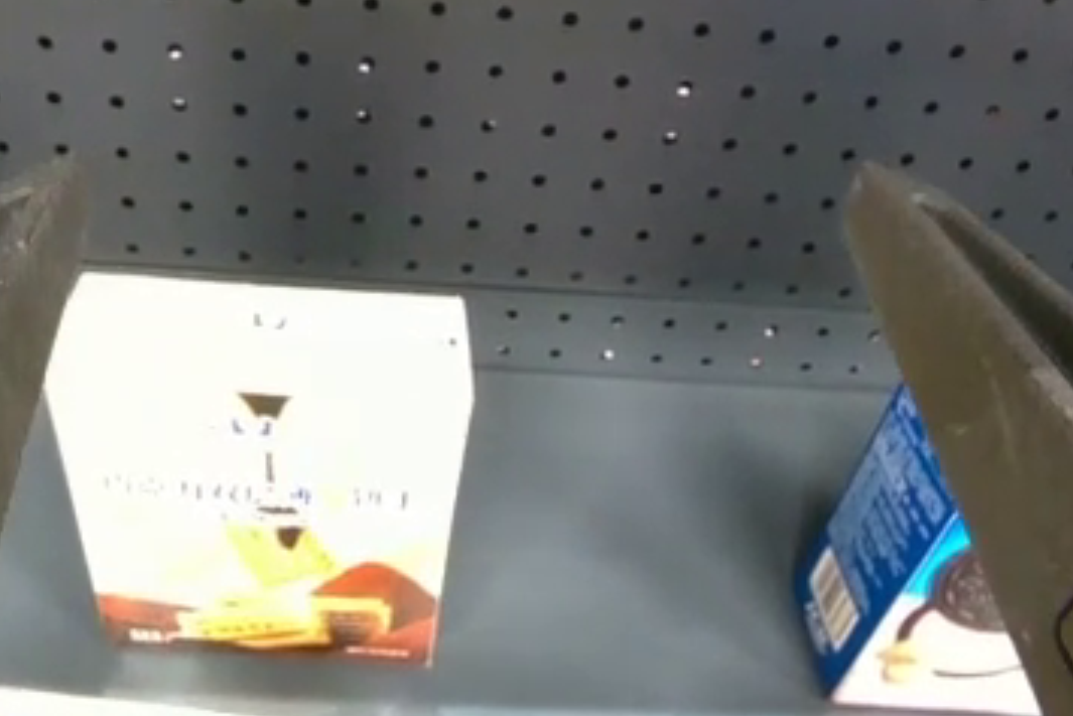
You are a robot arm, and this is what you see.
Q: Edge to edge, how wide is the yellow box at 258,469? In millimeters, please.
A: It's about 118 mm across.
